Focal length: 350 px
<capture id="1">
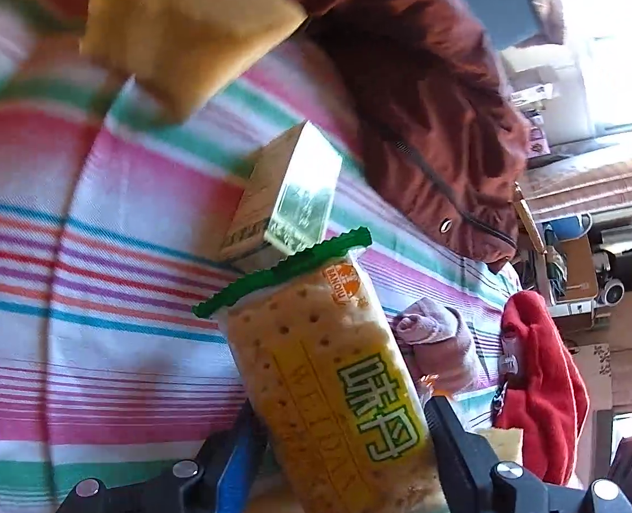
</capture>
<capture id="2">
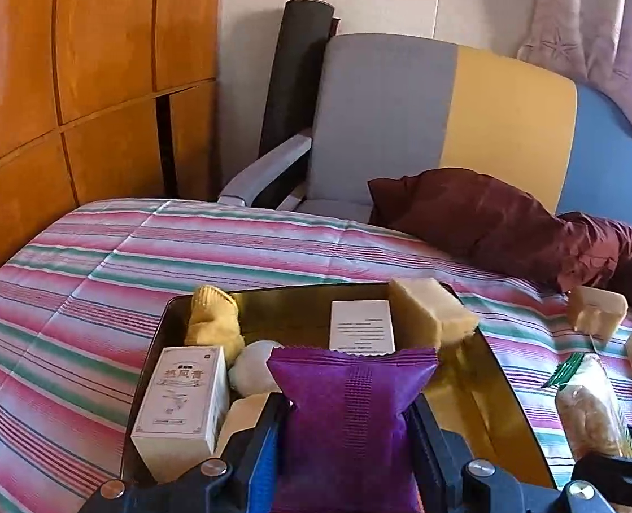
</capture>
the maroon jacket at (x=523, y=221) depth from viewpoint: 15.6 in.
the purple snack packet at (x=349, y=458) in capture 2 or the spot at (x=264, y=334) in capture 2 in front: The purple snack packet at (x=349, y=458) in capture 2.
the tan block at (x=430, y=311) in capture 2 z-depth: 10.6 in.
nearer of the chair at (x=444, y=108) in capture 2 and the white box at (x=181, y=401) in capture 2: The white box.
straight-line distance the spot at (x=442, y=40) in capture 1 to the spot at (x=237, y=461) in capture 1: 11.2 in.
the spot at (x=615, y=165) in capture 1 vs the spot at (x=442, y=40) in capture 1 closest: The spot at (x=442, y=40) in capture 1.
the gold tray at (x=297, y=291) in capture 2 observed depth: 12.7 in.
